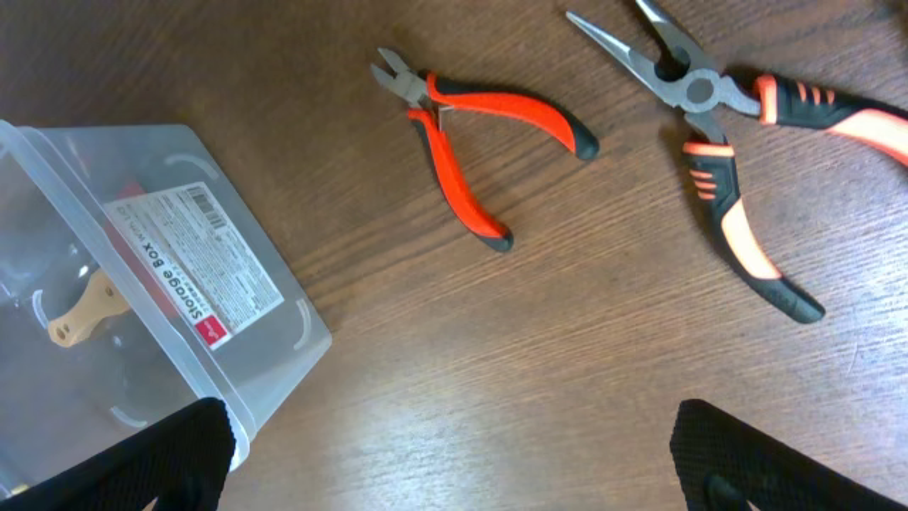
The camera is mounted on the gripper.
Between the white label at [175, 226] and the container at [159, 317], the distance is 5.2 centimetres.
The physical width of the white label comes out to 8.2 centimetres.
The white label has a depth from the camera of 23.2 centimetres.
